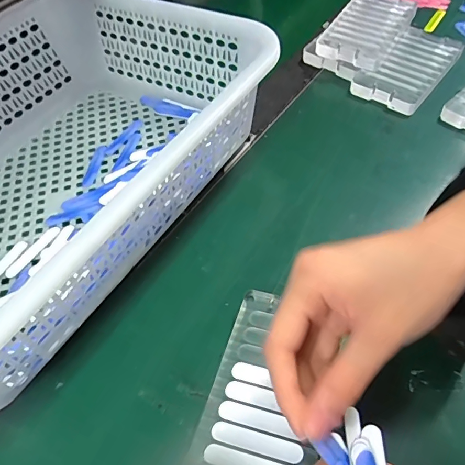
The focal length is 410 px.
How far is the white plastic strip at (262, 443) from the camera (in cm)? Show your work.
Edges: (211, 429), (303, 457)
Real span ≈ 5.2 cm
Span in the image = √((303 - 211)² + (457 - 429)²) = 96 px
Distance = focal length · real span / span in the image = 410 · 5.2 / 96 = 22.2 cm
